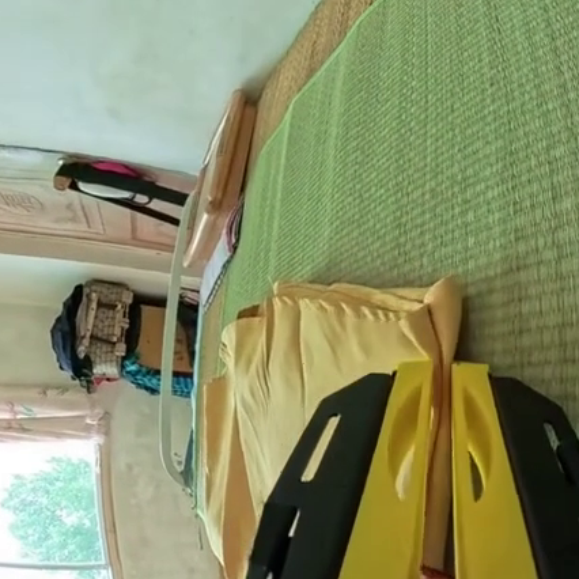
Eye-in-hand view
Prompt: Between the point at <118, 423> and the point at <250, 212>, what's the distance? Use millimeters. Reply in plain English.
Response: The segment joining the point at <118, 423> and the point at <250, 212> has a length of 2983 mm.

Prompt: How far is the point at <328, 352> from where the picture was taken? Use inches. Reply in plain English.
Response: Seen from the camera, the point at <328, 352> lies at a depth of 12.0 in.

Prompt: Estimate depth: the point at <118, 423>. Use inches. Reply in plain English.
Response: The point at <118, 423> appears at a camera distance of 123.3 in.

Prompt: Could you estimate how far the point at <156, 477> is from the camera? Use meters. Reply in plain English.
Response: The z-distance from the camera to the point at <156, 477> is 3.103 m.

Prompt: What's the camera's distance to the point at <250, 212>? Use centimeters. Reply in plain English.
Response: The point at <250, 212> lies at roughly 80.4 cm from the camera.

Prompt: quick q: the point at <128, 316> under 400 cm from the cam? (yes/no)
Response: yes

